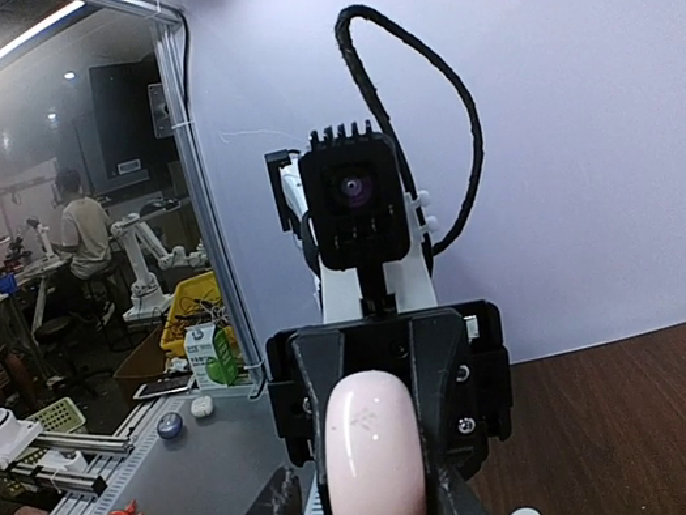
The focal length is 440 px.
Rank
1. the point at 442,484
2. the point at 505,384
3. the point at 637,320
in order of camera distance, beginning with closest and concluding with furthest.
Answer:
the point at 442,484 → the point at 505,384 → the point at 637,320

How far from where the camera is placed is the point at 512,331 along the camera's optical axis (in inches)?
30.44

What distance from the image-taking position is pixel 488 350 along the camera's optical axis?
0.566 ft

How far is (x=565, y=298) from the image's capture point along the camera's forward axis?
73.9 centimetres

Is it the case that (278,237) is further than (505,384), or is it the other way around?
(278,237)

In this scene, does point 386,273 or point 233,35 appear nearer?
point 386,273

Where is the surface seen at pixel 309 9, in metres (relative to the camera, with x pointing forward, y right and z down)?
(0.640, -0.058, -0.399)

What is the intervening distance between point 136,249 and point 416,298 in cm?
131.7

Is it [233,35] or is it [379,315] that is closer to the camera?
[379,315]

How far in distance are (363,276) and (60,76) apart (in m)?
4.054

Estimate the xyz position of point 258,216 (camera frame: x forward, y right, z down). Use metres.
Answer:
(0.763, -0.148, -0.071)

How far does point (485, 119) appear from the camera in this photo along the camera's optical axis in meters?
0.664

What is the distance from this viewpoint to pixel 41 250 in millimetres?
3217

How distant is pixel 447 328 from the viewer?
154 mm

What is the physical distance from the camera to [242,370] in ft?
3.035

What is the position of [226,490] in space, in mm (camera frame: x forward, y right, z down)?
(586, -176, 348)

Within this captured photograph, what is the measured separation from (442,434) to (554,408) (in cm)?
58.8

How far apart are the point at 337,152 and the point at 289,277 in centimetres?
65.4

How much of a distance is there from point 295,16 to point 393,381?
27.34 inches

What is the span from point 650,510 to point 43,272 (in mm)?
3820

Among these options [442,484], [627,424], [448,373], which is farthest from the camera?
[627,424]

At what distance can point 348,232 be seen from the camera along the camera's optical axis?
163mm

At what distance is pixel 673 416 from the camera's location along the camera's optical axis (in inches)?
18.78
